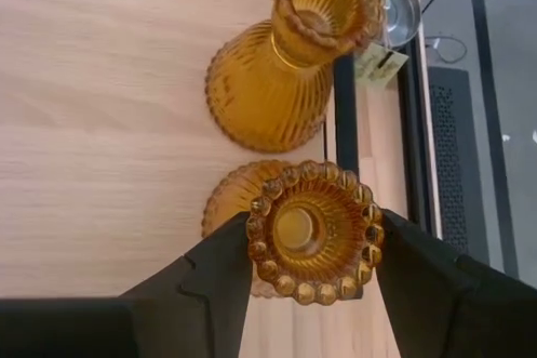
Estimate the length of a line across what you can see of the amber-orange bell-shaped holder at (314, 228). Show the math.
Actual size: about 3.5 cm
Opposite edges: (293, 166), (293, 296)
Apparent size = 296 - 166 = 130 px
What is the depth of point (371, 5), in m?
0.115
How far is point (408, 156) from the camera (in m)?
0.380
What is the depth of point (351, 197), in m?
0.101
